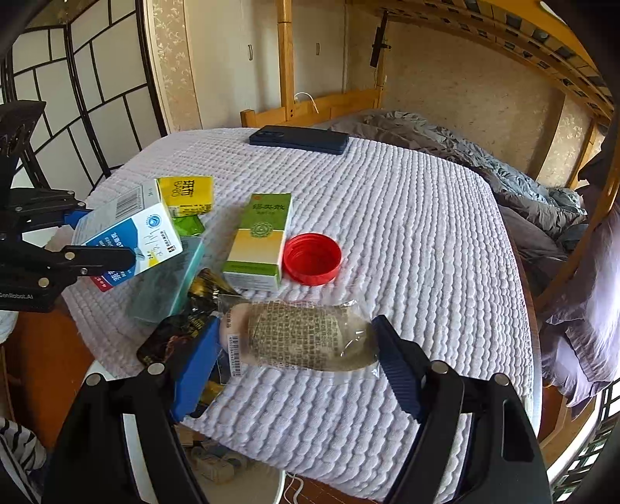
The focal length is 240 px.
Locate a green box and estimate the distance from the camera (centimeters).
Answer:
[259, 240], 18.4 centimeters

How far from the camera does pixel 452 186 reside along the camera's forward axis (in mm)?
282

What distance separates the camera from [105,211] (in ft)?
0.406

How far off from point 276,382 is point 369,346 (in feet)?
0.240

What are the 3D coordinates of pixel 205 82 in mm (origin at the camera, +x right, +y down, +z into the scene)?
(-581, -1100, 1078)

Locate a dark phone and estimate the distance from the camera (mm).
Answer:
[298,139], 332 mm

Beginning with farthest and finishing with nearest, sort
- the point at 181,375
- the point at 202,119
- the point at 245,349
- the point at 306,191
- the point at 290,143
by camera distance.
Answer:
the point at 202,119 → the point at 290,143 → the point at 306,191 → the point at 245,349 → the point at 181,375

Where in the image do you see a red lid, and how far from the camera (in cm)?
[312, 259], 19.7 cm

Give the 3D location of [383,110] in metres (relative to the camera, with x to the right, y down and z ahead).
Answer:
(0.716, -1.283, 1.640)

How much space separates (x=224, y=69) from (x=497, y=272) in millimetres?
1686

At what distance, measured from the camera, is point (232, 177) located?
288mm

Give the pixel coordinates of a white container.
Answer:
(248, 489)

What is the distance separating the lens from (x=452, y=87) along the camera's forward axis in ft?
4.384

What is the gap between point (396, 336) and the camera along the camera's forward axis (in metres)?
0.090

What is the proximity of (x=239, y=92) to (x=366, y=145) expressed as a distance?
1456 millimetres

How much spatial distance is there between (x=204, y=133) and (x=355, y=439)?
532 millimetres

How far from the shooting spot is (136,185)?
30.2 centimetres

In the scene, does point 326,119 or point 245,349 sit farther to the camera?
point 326,119

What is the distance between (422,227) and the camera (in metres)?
0.226

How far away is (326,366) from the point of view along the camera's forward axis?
0.095 meters

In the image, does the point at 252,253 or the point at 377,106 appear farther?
the point at 377,106

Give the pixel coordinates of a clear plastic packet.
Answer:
(298,337)
